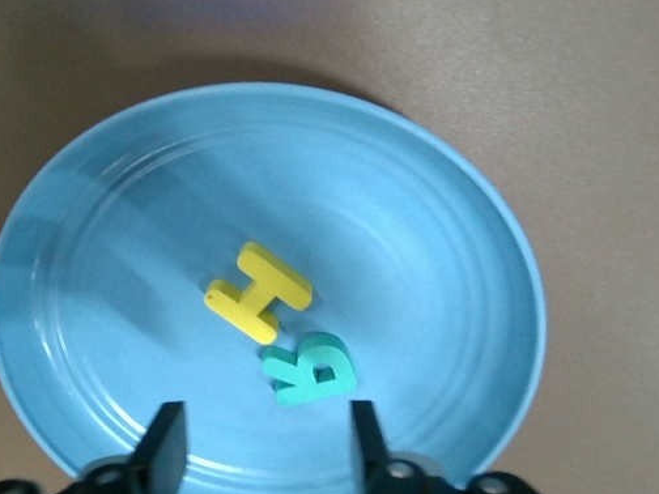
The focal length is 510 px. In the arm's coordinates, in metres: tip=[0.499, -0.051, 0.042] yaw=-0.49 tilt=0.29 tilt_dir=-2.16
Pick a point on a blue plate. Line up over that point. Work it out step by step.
Blue plate: at (115, 186)
Going straight down, the gripper lands at: (274, 361)
Gap right in the image: about -0.051 m
Gap up in the image: about 0.069 m
Image right, in the arm's axes = (cos(yaw), sin(yaw)) = (cos(-0.49), sin(-0.49)) = (0.882, -0.471)
Image up, in the arm's axes = (-sin(yaw), cos(yaw)) = (0.471, 0.882)
Move = gap right * image right + gap up * image up = -0.051 * (0.882, -0.471) + 0.069 * (0.471, 0.882) = (-0.012, 0.085) m
New position = tip + move = (0.499, -0.051) + (-0.012, 0.085) = (0.487, 0.034) m
Distance to move = sqrt((-0.012)^2 + 0.085^2) = 0.086 m
Lined up before the move (within 0.02 m)? 0.086 >= 0.02, so no
